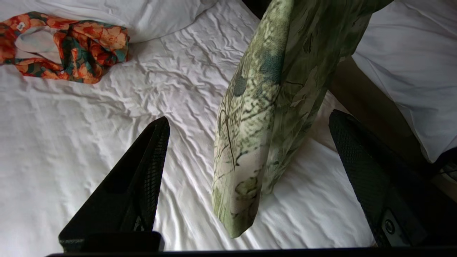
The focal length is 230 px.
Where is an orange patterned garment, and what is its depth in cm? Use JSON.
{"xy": [91, 41], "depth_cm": 78.8}
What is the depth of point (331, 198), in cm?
66.2
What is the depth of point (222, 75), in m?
0.875
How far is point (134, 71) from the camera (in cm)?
86.5
